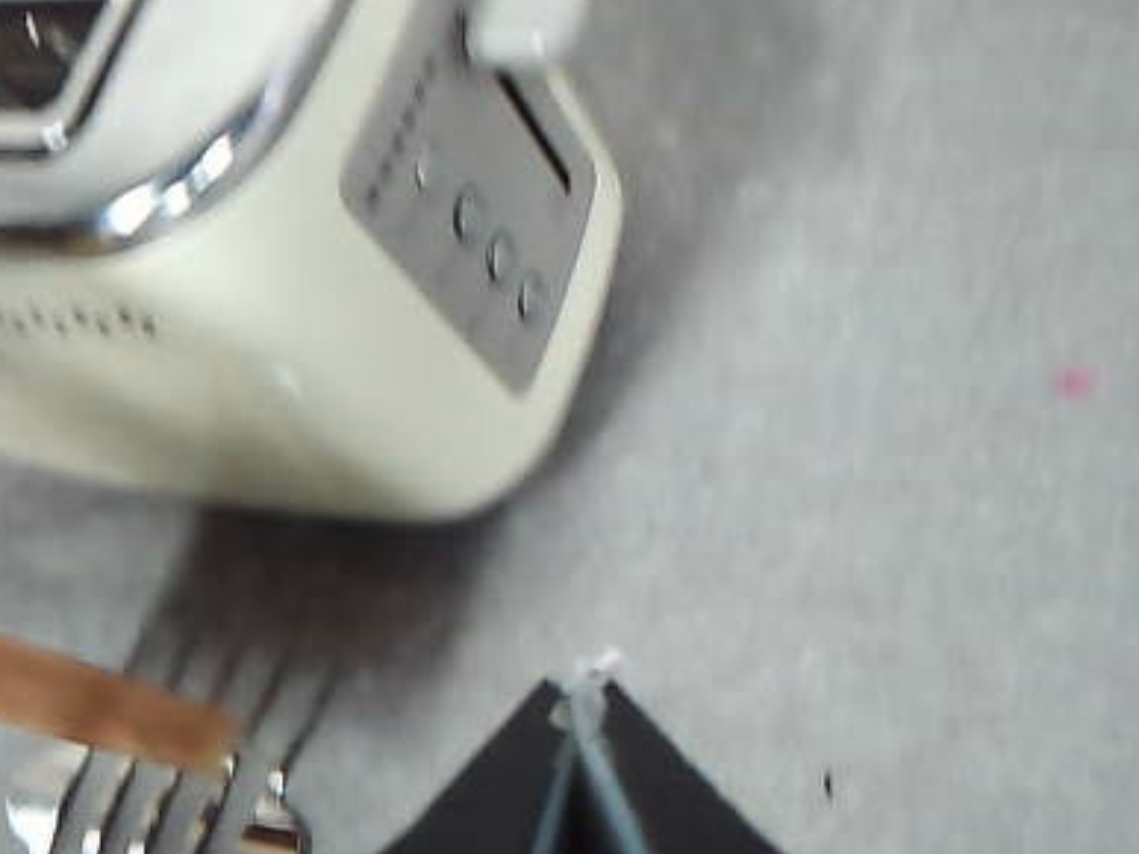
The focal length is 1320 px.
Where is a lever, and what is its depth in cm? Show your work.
Pixel: (528, 16)
Endpoints: (469, 16), (584, 16)
Apparent size = 584 - 469 = 115 px
True size: about 3.0 cm
Depth = focal length * true size / apparent size = 1320 * 3.0 / 115 = 34.4 cm
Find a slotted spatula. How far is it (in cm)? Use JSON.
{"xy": [145, 826], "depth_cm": 42.5}
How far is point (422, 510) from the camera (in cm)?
40.5
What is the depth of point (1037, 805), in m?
0.34
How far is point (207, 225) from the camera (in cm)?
27.8
